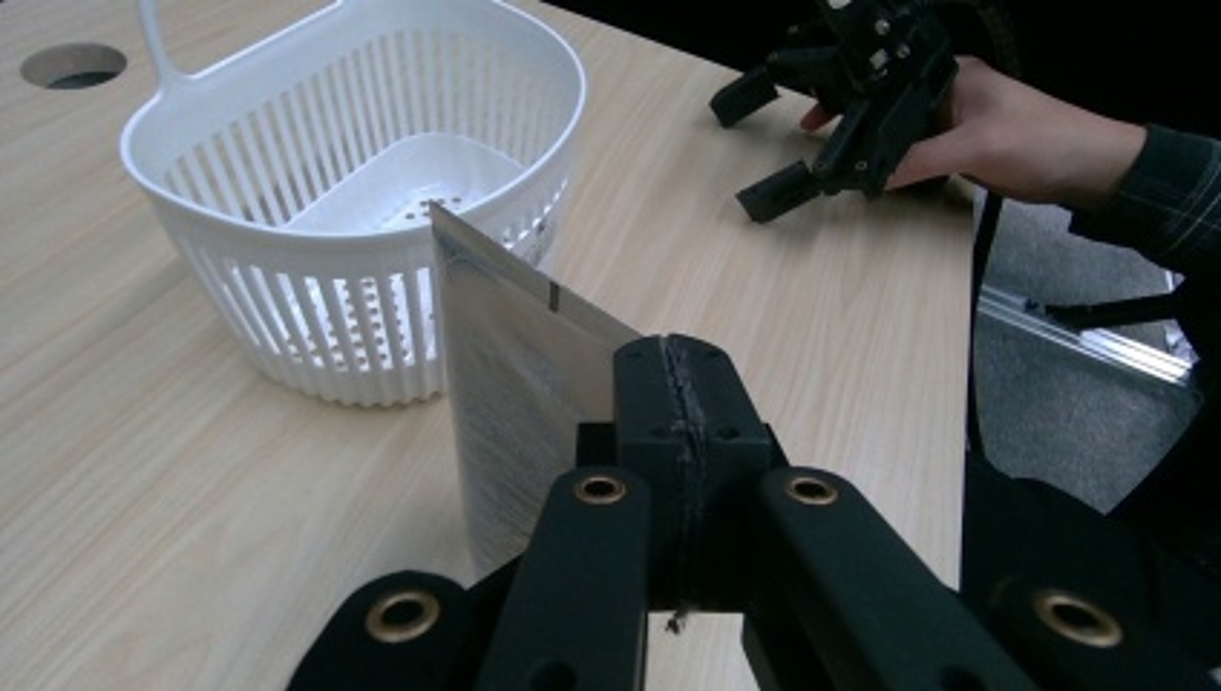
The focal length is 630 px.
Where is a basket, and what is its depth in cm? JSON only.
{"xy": [401, 107], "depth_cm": 29.4}
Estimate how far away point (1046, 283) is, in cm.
135.6
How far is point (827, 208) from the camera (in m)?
0.377
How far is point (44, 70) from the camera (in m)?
0.361
